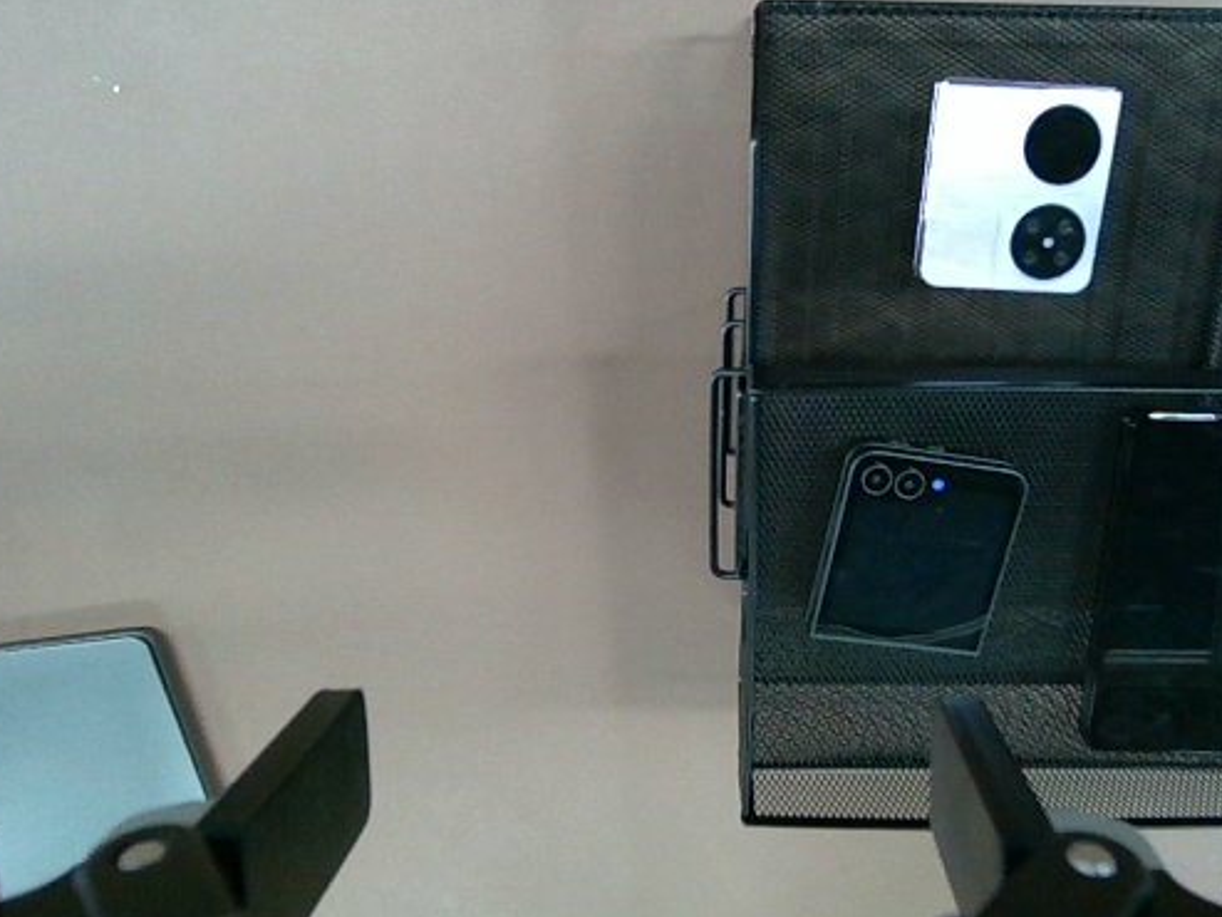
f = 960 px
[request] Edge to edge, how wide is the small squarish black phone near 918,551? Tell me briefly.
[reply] About 7.2 cm.
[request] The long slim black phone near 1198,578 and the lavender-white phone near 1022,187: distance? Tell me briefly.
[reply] approx 17.6 cm
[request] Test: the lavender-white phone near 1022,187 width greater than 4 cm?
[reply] yep
